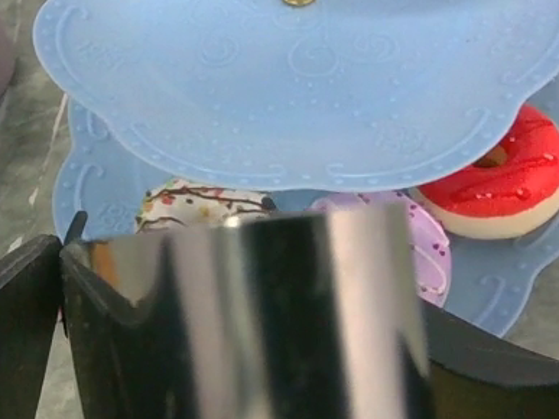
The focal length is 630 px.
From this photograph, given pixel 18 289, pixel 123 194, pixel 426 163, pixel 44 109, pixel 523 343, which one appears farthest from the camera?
pixel 44 109

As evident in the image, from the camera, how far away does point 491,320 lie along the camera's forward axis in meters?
0.263

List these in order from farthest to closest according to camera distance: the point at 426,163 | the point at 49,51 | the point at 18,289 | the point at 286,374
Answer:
the point at 49,51
the point at 426,163
the point at 18,289
the point at 286,374

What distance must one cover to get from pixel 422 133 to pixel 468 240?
100mm

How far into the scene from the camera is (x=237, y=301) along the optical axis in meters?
0.075

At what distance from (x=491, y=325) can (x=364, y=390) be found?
20.2 cm

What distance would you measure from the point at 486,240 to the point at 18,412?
0.218 meters

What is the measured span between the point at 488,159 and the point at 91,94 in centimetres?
17.5

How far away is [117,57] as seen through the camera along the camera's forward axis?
8.98 inches

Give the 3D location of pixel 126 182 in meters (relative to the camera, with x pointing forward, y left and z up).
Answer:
(0.321, 0.080, 0.014)

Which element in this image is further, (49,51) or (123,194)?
(123,194)

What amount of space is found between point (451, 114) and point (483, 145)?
0.019 metres

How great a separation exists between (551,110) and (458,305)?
0.113m

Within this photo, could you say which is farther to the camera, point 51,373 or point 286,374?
point 51,373

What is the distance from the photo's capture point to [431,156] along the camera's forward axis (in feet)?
0.629

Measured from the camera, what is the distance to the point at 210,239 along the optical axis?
0.076 meters

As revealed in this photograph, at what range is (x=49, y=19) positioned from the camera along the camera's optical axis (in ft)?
0.742

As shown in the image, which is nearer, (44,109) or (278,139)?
(278,139)

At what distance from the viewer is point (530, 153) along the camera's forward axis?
27.2cm

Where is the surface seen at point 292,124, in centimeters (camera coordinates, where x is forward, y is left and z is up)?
(20.9, -0.4, 2.8)

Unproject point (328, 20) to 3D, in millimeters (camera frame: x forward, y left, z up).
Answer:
(237, -18, 72)

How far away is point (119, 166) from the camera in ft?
1.067

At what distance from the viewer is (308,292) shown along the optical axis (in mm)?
75
